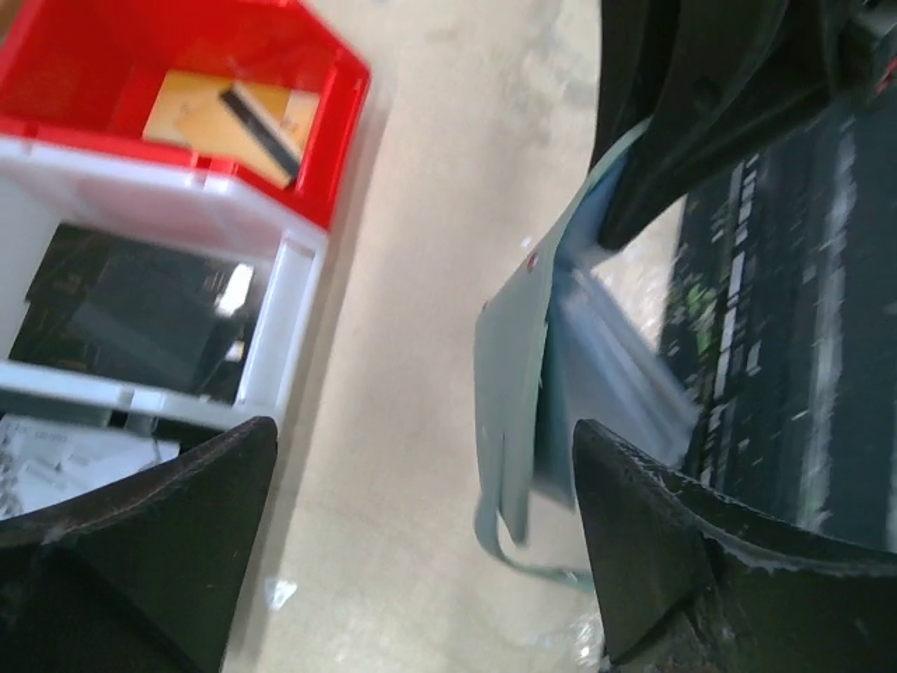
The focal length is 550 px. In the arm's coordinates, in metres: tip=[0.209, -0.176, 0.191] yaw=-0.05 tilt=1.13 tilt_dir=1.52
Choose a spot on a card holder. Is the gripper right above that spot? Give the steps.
Card holder: pixel (512, 370)
Going straight down, the gripper lands at: (436, 473)
Gap right in the image ≈ 0.026 m
Gap up in the image ≈ 0.022 m
Image right, in the arm's axes = (cos(yaw), sin(yaw)) = (cos(-0.05), sin(-0.05)) = (0.999, -0.050)
Image up, in the arm's axes = (-sin(yaw), cos(yaw)) = (0.050, 0.999)
Move = gap right × image right + gap up × image up = 0.026 × (0.999, -0.050) + 0.022 × (0.050, 0.999) = (0.027, 0.021) m
New position = tip + move = (0.209, -0.176) + (0.027, 0.021) = (0.236, -0.155) m
Distance to move = √(0.027² + 0.021²) = 0.034 m
Lined up (within 0.02 m)? 0.034 ≥ 0.02, so no
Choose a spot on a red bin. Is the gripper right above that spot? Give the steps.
Red bin: pixel (338, 133)
Going straight down, the gripper lands at: (436, 473)
Gap right in the image ≈ -0.062 m
Gap up in the image ≈ 0.197 m
Image right, in the arm's axes = (cos(yaw), sin(yaw)) = (cos(-0.05), sin(-0.05)) = (0.999, -0.050)
Image up, in the arm's axes = (-sin(yaw), cos(yaw)) = (0.050, 0.999)
Move = gap right × image right + gap up × image up = -0.062 × (0.999, -0.050) + 0.197 × (0.050, 0.999) = (-0.052, 0.200) m
New position = tip + move = (0.209, -0.176) + (-0.052, 0.200) = (0.157, 0.024) m
Distance to move = √((-0.052)² + 0.200²) = 0.207 m
Lined up (within 0.02 m)? 0.207 ≥ 0.02, so no
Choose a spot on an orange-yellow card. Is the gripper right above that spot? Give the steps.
Orange-yellow card: pixel (212, 114)
Going straight down, the gripper lands at: (436, 473)
Gap right in the image ≈ -0.153 m
Gap up in the image ≈ 0.231 m
Image right, in the arm's axes = (cos(yaw), sin(yaw)) = (cos(-0.05), sin(-0.05)) = (0.999, -0.050)
Image up, in the arm's axes = (-sin(yaw), cos(yaw)) = (0.050, 0.999)
Move = gap right × image right + gap up × image up = -0.153 × (0.999, -0.050) + 0.231 × (0.050, 0.999) = (-0.141, 0.238) m
New position = tip + move = (0.209, -0.176) + (-0.141, 0.238) = (0.068, 0.062) m
Distance to move = √((-0.141)² + 0.238²) = 0.277 m
Lined up (within 0.02 m)? 0.277 ≥ 0.02, so no
